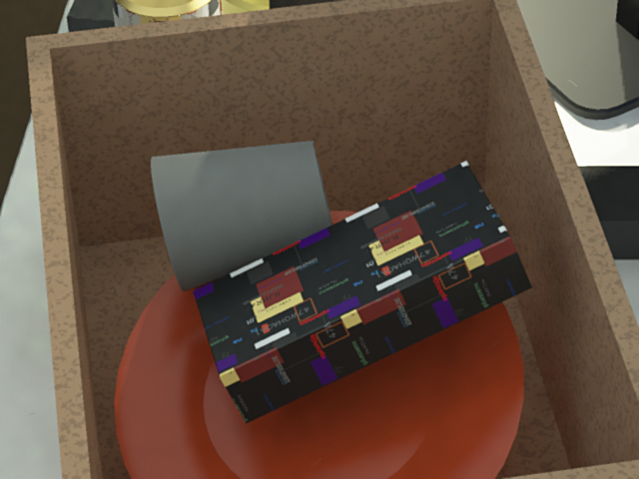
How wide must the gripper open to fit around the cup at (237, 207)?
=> 0.07 meters.
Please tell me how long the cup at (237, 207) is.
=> 0.09 meters.
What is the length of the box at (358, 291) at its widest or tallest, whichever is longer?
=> 0.17 meters.
